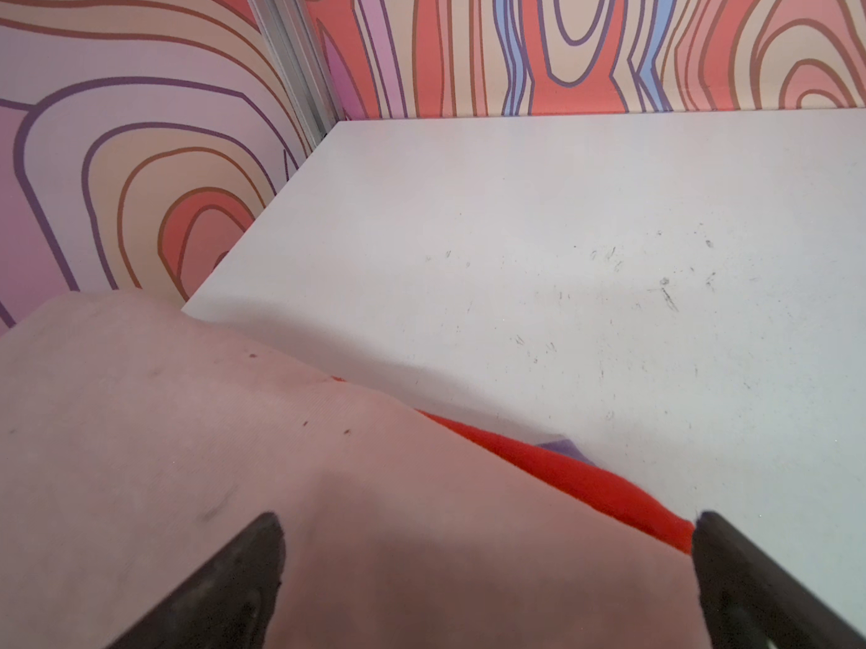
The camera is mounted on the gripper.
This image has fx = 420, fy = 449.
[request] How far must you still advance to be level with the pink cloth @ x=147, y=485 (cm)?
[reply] 2.1 cm
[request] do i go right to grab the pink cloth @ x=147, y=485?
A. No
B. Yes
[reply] A. No
